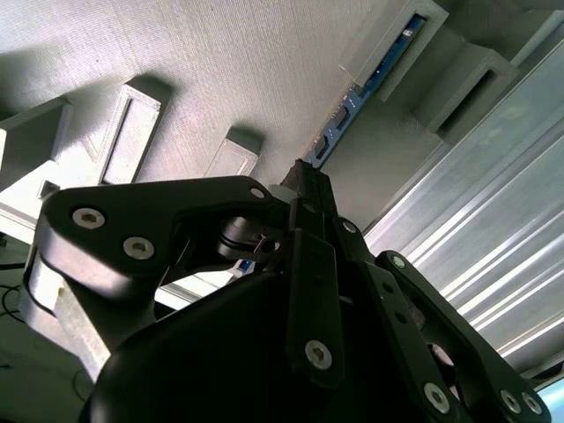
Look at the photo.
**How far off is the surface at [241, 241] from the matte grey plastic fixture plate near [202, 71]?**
8.2 cm

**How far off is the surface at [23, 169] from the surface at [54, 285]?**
10.8 cm

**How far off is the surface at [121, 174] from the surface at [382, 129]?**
12.7 cm

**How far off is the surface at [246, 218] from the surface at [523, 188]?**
16.1 cm

